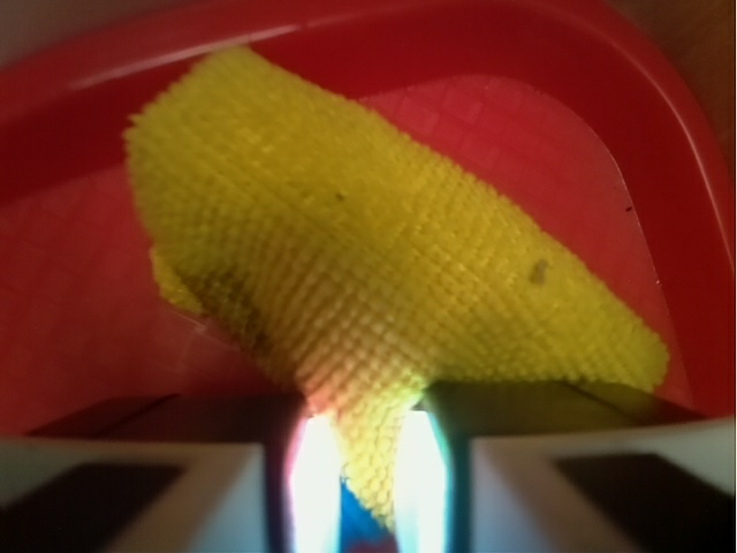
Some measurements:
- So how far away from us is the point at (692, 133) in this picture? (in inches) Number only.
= 3.4
